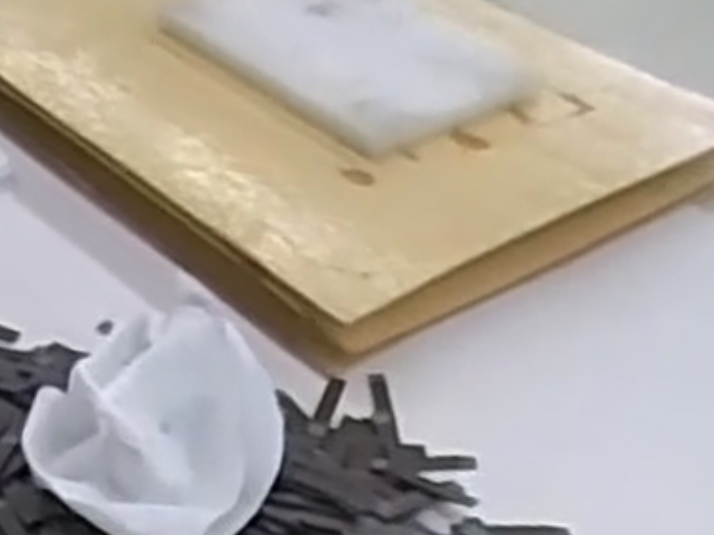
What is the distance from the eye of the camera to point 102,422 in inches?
23.48

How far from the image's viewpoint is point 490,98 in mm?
930

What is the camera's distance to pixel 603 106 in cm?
95.4

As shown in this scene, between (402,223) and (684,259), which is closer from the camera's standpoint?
(402,223)

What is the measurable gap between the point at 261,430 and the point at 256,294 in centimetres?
16.9

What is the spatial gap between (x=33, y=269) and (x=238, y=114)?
157 millimetres

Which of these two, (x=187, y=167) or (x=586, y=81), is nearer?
(x=187, y=167)

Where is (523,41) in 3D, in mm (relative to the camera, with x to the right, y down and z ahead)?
(118, -162, 1029)

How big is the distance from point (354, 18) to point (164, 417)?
0.447 meters

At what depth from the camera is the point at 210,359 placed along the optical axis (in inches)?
25.02

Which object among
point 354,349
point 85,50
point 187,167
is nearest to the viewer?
point 354,349

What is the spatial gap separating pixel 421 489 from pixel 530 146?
293 mm

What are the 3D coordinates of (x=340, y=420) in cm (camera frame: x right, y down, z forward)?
(-0.8, 7.7, 72.4)

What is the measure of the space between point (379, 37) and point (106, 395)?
17.43 inches

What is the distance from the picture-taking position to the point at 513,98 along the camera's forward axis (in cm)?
94.1

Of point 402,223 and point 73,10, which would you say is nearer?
point 402,223

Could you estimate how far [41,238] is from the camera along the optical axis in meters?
0.850

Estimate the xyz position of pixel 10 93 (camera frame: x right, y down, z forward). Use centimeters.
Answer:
(-22.0, -11.1, 90.0)

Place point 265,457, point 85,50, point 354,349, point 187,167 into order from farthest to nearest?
point 85,50 → point 187,167 → point 354,349 → point 265,457

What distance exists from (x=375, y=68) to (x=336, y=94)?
0.048 metres

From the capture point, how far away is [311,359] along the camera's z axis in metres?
0.753

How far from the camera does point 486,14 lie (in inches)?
41.82

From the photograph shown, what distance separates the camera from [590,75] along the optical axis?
992 mm
